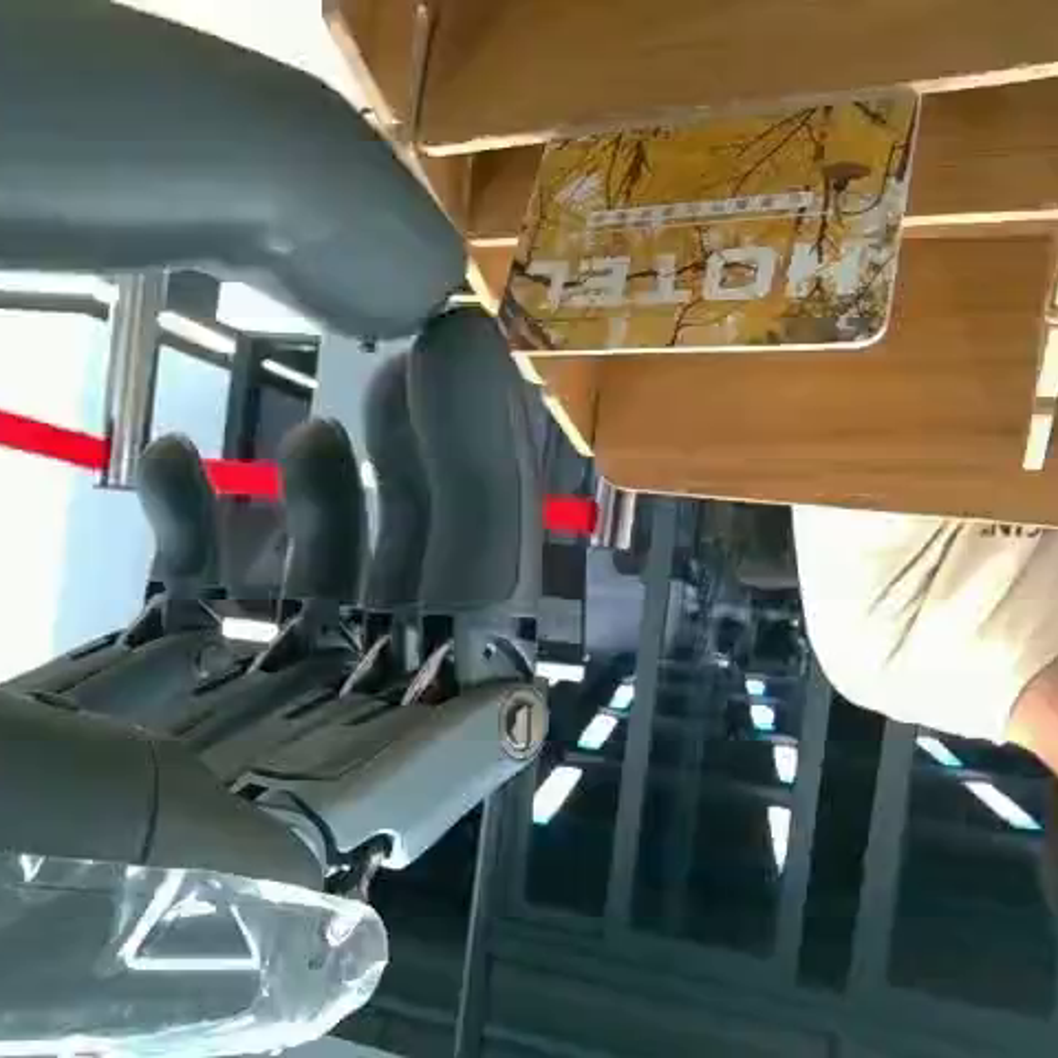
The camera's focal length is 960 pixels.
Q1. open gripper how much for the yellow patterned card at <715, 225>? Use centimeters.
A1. 5.2

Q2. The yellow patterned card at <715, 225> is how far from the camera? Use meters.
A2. 0.131

